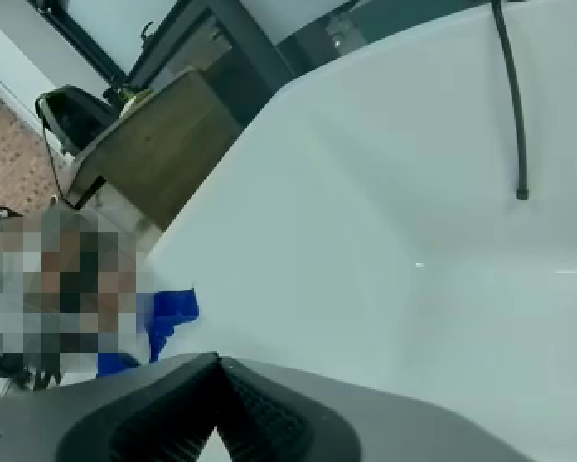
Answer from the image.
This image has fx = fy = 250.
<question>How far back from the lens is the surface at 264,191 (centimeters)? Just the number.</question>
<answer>37.5</answer>
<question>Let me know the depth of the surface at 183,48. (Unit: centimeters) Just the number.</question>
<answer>96.9</answer>
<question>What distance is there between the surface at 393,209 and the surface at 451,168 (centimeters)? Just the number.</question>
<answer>12.9</answer>
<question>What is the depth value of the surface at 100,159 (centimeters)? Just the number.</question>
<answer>45.1</answer>
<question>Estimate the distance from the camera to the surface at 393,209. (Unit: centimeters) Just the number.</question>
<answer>48.7</answer>
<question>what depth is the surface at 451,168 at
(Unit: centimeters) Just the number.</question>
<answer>39.8</answer>
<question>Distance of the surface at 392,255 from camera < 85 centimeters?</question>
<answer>yes</answer>
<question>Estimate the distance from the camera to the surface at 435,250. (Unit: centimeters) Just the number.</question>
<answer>49.1</answer>
